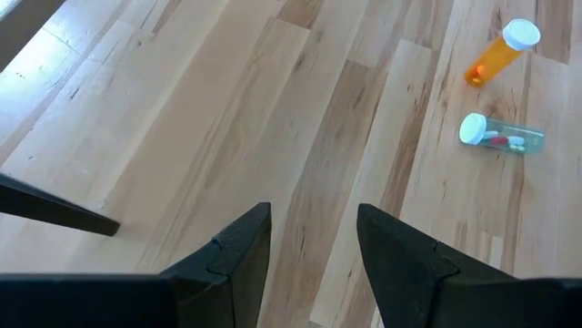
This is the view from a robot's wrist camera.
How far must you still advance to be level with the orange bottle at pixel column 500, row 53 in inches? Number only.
6.7
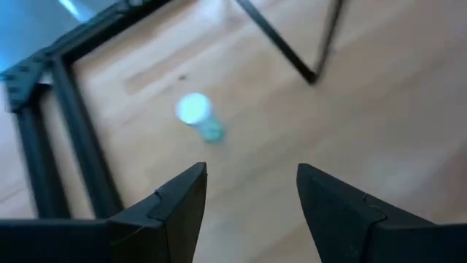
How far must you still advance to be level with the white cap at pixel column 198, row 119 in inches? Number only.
3.0
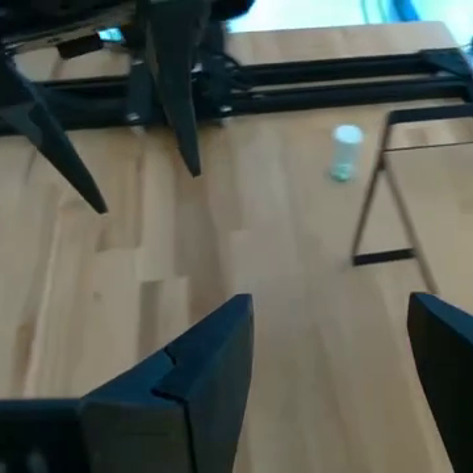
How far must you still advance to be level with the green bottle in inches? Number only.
13.4
